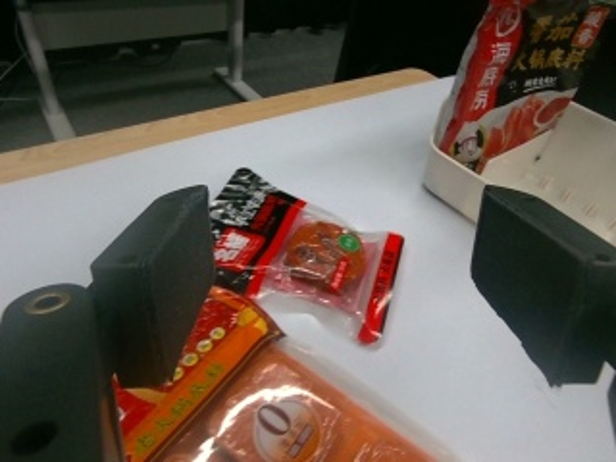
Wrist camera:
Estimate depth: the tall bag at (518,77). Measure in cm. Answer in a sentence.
In camera coordinates, the tall bag at (518,77) has a depth of 35.8 cm.

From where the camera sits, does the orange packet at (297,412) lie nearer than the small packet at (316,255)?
Yes.

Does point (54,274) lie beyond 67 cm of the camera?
No.

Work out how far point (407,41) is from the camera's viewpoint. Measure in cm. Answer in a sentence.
The distance between the lens and point (407,41) is 138.0 cm.

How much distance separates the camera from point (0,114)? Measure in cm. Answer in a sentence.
Point (0,114) lies at roughly 154.6 cm from the camera.

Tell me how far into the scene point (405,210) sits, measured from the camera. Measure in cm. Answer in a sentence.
Measured from the camera, point (405,210) is 39.3 cm away.

